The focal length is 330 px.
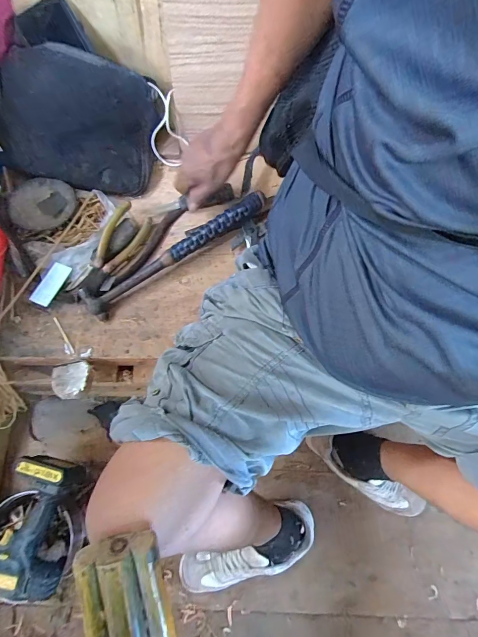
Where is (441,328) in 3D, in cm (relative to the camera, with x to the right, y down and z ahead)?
(12.6, 0.6, 20.9)

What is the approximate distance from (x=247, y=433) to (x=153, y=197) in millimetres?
409

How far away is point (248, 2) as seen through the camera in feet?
1.41

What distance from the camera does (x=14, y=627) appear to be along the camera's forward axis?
23.69 inches

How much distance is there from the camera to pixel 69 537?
0.62 meters

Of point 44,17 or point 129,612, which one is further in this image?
point 44,17

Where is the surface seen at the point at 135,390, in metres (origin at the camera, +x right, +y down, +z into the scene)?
(-0.184, 0.128, 0.596)

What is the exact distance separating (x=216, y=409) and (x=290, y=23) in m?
0.38

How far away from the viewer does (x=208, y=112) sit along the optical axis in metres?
0.54

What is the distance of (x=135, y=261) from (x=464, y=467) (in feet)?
1.75

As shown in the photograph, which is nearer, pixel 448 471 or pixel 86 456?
pixel 448 471

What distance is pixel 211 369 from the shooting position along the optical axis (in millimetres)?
357

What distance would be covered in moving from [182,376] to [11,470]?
1.851 feet

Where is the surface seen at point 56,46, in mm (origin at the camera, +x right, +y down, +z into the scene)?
(-243, -362, 446)

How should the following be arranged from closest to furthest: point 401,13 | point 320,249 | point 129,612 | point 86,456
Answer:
1. point 401,13
2. point 320,249
3. point 129,612
4. point 86,456

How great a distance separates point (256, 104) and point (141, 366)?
39.9cm

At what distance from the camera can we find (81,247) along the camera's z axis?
510mm

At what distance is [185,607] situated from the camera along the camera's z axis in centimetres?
62.1

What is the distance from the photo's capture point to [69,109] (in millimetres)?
483

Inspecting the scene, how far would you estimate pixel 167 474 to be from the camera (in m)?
0.33

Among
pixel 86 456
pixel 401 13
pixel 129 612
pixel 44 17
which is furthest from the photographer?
pixel 86 456

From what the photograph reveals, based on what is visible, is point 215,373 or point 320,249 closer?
point 320,249

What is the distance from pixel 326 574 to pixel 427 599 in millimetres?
192
